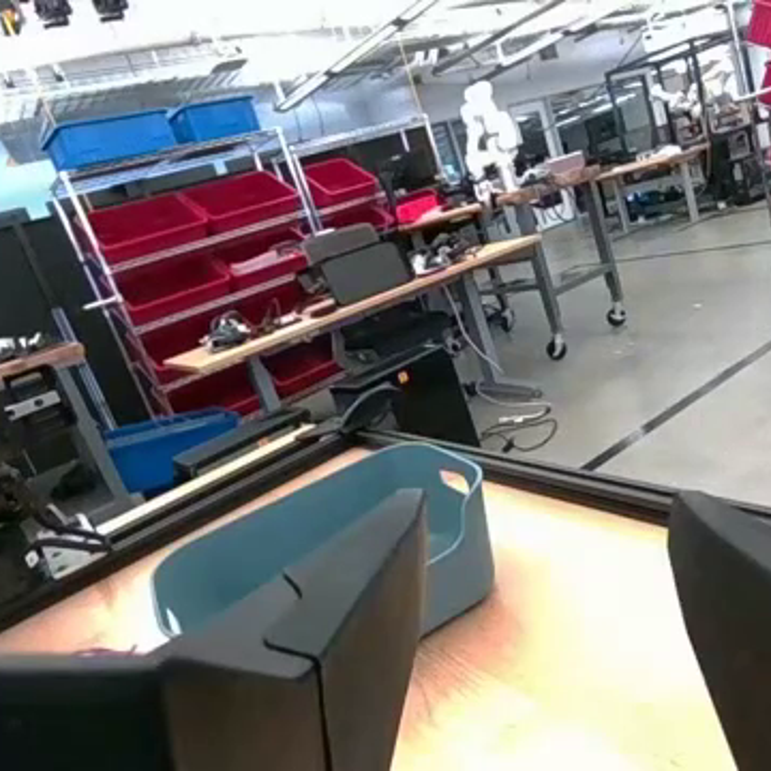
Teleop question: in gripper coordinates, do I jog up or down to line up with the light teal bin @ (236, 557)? down
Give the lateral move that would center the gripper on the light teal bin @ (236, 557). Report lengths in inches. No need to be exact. left 7
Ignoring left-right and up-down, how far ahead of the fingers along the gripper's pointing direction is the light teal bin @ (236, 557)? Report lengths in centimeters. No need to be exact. 28
